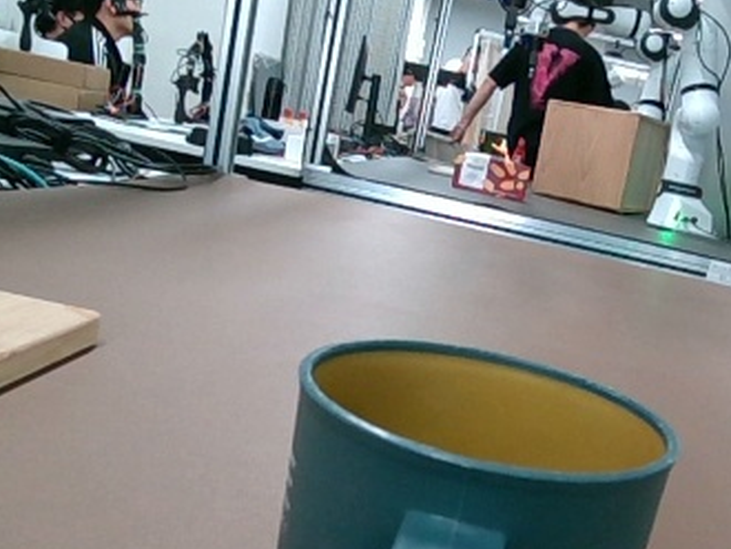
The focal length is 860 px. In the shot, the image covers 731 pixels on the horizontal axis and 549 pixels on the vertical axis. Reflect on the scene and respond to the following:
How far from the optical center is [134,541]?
282 mm

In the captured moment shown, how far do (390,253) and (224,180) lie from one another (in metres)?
0.492

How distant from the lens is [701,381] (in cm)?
65.9

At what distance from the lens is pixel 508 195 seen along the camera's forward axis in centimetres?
246.3

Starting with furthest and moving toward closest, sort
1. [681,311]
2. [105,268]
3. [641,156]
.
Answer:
[641,156] > [681,311] > [105,268]

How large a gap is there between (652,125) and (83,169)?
2.046 meters

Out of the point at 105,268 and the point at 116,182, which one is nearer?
the point at 105,268

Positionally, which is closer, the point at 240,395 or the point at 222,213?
the point at 240,395

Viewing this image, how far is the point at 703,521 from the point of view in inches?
14.86

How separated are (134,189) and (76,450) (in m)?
0.820

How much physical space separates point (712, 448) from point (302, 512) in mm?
399

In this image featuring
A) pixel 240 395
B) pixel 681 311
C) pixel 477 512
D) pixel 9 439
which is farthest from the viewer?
pixel 681 311

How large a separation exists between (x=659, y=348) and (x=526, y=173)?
1.823m

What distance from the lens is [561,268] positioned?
1.182m

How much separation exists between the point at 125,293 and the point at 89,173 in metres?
0.673

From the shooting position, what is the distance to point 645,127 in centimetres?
274.5

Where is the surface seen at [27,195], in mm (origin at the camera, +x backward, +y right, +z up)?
(-924, -339, 77)

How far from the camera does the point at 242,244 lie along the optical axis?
0.875 m

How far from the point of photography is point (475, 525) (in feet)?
0.455

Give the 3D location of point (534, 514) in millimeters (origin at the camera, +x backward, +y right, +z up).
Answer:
(-139, 28, -40)

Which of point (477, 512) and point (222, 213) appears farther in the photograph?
point (222, 213)

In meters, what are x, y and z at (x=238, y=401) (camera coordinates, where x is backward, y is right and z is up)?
(-0.430, -0.062, -0.063)

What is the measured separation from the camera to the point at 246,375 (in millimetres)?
477
